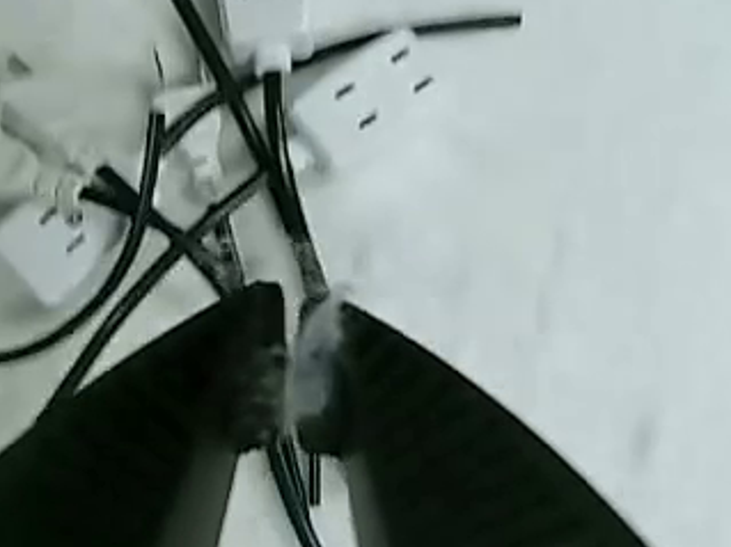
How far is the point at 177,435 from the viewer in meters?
0.11

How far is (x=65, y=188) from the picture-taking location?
30.8 centimetres

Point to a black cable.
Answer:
[310,541]

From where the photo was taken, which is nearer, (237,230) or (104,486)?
(104,486)

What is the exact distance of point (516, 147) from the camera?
345 millimetres

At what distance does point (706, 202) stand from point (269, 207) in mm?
143

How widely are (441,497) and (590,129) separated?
264 mm

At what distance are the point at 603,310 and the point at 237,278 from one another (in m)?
0.12

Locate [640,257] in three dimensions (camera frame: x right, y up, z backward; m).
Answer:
(0.089, 0.006, -0.342)

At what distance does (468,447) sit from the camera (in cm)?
10.9

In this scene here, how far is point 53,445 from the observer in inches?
4.19

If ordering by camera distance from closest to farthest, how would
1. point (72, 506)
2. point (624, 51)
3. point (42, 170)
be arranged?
1. point (72, 506)
2. point (42, 170)
3. point (624, 51)

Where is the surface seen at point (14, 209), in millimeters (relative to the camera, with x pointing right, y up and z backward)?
(-106, 19, -311)

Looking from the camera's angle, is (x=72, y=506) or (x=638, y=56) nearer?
(x=72, y=506)

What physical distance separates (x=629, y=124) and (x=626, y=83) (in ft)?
0.05

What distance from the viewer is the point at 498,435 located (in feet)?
0.37

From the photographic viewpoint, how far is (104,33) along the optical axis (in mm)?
342

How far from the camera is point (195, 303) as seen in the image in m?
0.33
